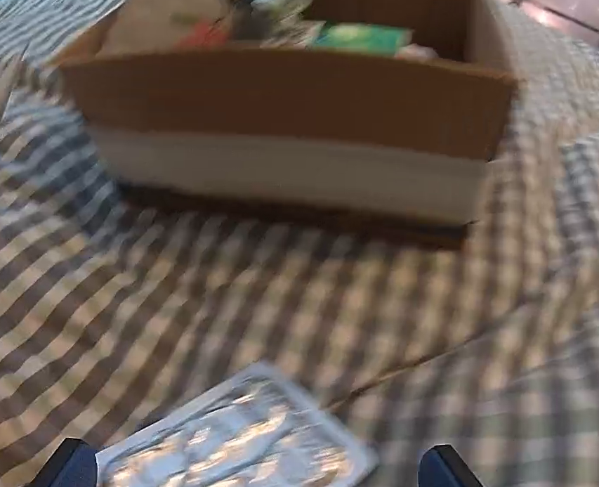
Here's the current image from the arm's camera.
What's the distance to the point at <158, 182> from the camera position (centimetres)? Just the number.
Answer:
23.9
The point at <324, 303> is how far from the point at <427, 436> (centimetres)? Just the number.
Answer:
8.1
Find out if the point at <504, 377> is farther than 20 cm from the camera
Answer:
no
